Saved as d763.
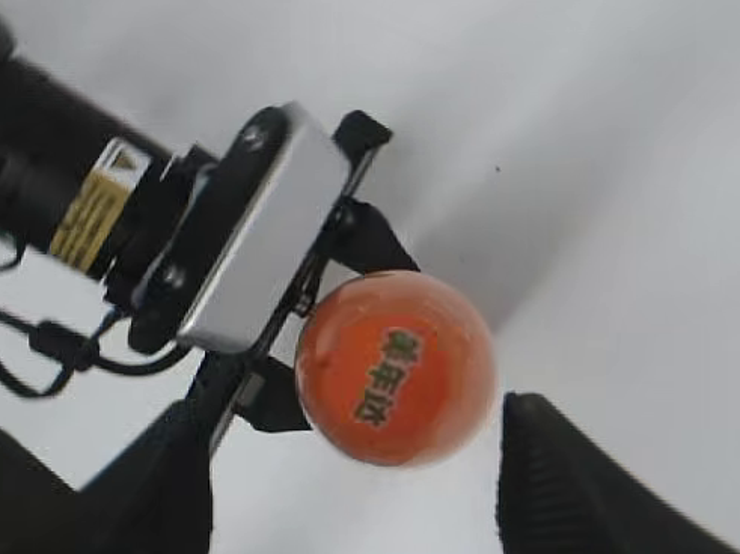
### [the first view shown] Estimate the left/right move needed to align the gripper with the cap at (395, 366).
8mm to the right

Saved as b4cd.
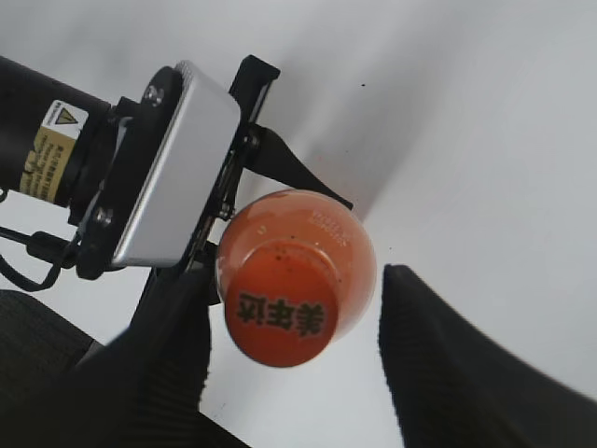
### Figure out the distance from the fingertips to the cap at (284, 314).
about 7mm

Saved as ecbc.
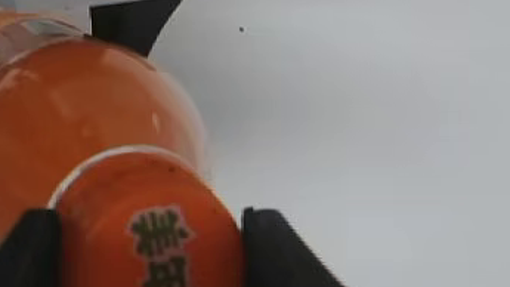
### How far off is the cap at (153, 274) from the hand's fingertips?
about 13mm

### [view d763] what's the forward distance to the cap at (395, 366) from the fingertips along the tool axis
about 43mm

